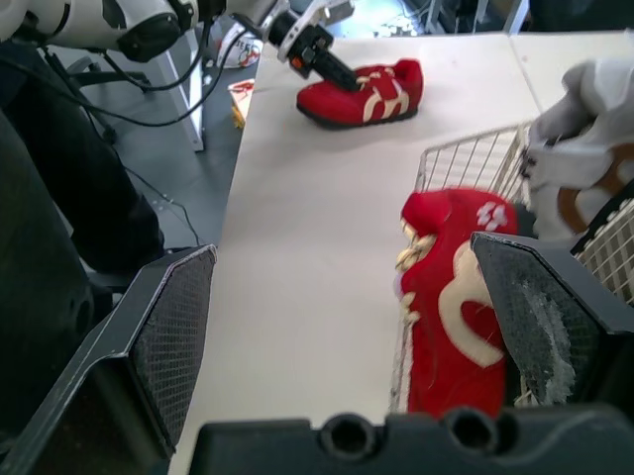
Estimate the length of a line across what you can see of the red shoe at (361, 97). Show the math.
Physical size ≈ 15.6 cm
Endpoints: (299, 110), (422, 85)
Size in the image = √((422 - 299)² + (110 - 85)²) = 126 px
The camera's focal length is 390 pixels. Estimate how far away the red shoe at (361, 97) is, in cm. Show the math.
Distance from the camera = focal length · physical size / size in the image = 390 · 15.6 / 126 = 48.3 cm
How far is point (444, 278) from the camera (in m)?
0.207
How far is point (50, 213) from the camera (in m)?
0.315
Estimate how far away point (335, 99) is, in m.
0.471
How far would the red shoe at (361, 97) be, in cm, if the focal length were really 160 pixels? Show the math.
Distance from the camera = focal length · physical size / size in the image = 160 · 15.6 / 126 = 19.8 cm
